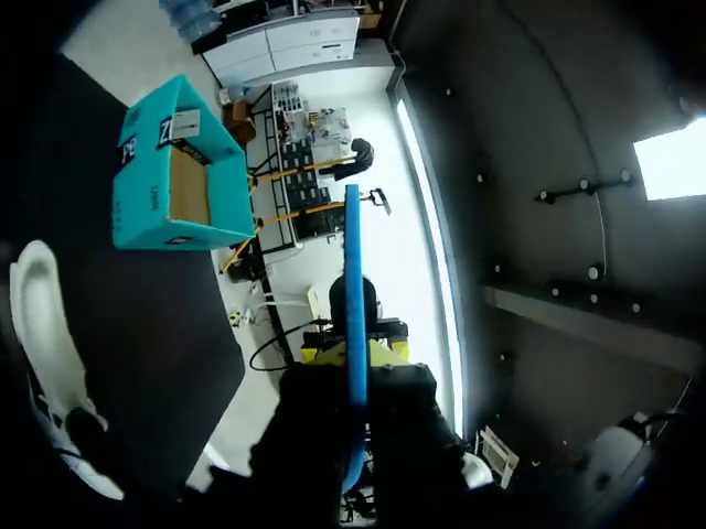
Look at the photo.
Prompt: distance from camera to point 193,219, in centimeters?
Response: Around 50.7 centimeters

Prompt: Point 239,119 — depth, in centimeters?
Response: Around 231.4 centimeters

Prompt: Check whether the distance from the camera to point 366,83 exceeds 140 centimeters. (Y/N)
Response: Y

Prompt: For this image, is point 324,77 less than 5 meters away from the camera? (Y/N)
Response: Y

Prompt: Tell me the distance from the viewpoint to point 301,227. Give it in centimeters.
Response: Around 268.3 centimeters

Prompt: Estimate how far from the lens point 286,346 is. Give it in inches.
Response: Around 122.5 inches

